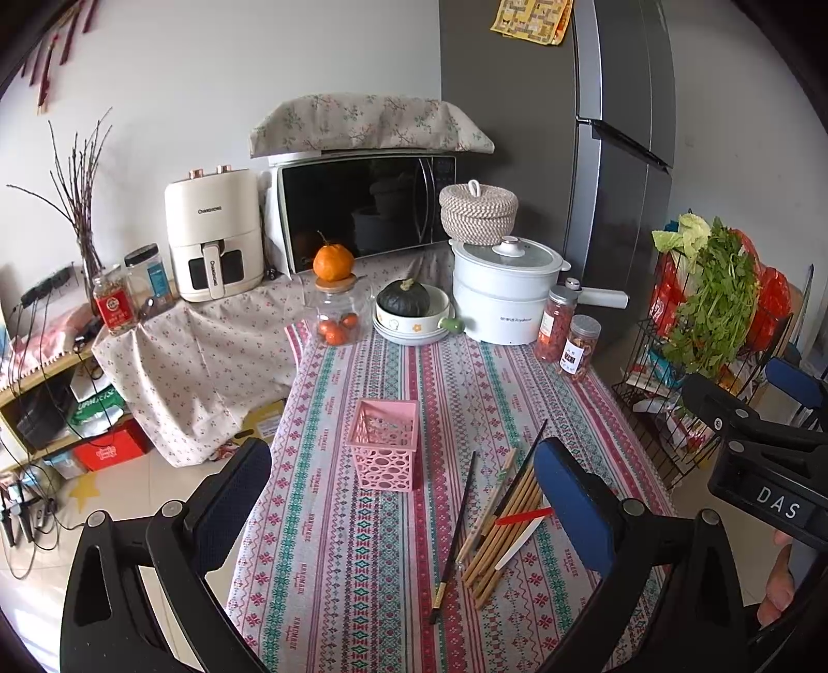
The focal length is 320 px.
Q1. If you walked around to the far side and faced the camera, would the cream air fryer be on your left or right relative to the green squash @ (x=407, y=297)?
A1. Right

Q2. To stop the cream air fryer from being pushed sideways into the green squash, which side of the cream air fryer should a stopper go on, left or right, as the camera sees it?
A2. Right

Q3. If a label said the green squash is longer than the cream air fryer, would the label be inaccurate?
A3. Yes

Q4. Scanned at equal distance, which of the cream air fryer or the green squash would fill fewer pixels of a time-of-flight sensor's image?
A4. The green squash

